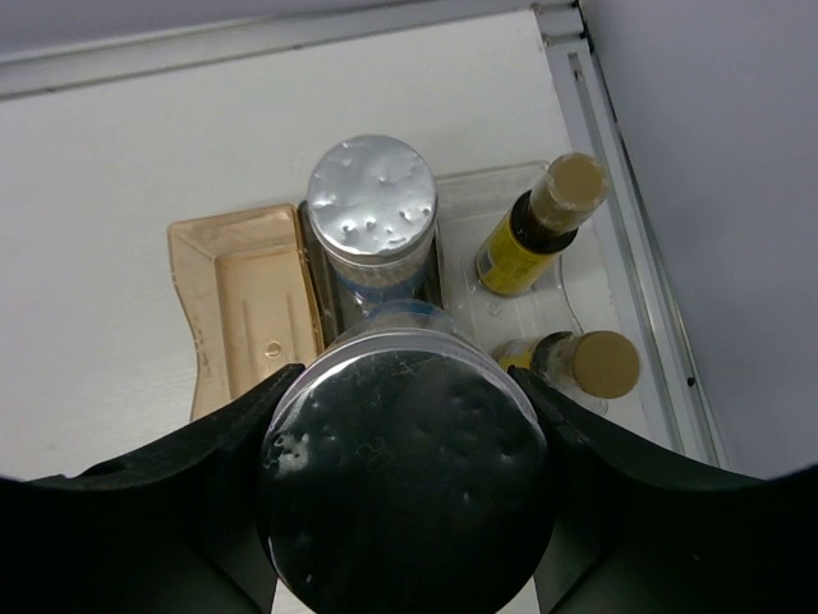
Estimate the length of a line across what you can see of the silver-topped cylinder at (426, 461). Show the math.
Real span ~ 5.3 cm
Opposite edges: (261, 461), (550, 461)
Apparent span = 550 - 261 = 289 px
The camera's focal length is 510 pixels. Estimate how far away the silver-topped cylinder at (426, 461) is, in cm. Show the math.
Depth = focal length * real span / apparent span = 510 * 5.3 / 289 = 9.4 cm
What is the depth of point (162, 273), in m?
0.36
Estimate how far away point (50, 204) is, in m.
0.37
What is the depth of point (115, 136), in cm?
38.1
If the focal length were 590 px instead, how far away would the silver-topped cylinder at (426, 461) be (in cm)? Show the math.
Depth = focal length * real span / apparent span = 590 * 5.3 / 289 = 10.8 cm
